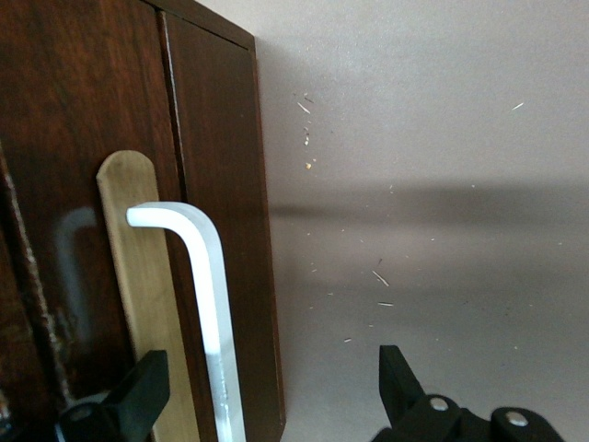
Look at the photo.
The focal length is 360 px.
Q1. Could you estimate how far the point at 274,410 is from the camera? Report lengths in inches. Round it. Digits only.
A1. 12

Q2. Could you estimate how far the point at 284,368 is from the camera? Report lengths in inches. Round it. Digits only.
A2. 13

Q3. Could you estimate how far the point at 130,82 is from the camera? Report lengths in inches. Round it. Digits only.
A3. 5

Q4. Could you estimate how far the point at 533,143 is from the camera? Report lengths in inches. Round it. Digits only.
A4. 9

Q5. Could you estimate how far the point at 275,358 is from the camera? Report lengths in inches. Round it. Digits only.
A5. 12

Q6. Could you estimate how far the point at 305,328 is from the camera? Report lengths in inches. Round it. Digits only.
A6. 12

